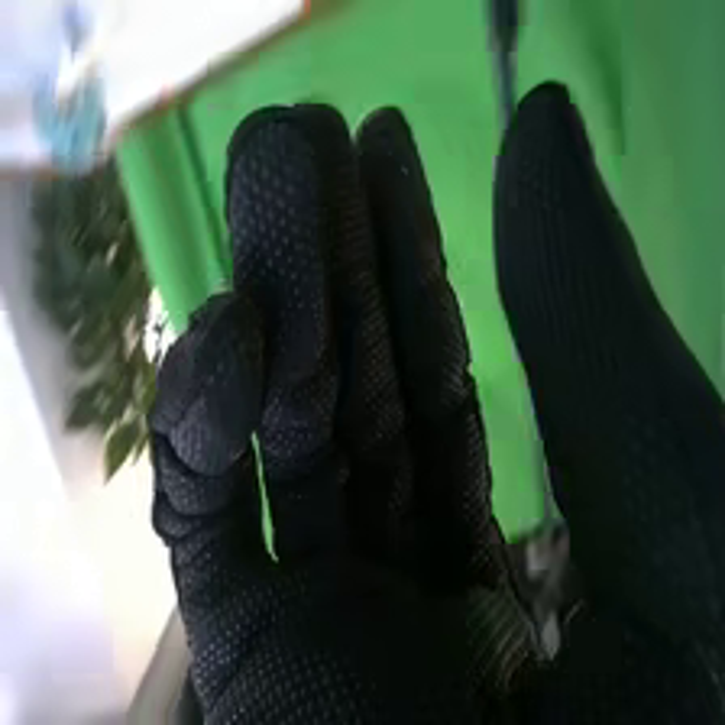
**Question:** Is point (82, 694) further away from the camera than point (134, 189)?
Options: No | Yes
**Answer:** Yes

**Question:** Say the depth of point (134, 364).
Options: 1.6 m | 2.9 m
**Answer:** 2.9 m

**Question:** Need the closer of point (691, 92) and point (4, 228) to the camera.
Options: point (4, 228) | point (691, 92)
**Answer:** point (691, 92)

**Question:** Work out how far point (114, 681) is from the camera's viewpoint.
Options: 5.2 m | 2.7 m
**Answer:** 2.7 m

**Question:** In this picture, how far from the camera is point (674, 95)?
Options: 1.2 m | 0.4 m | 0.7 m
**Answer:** 1.2 m

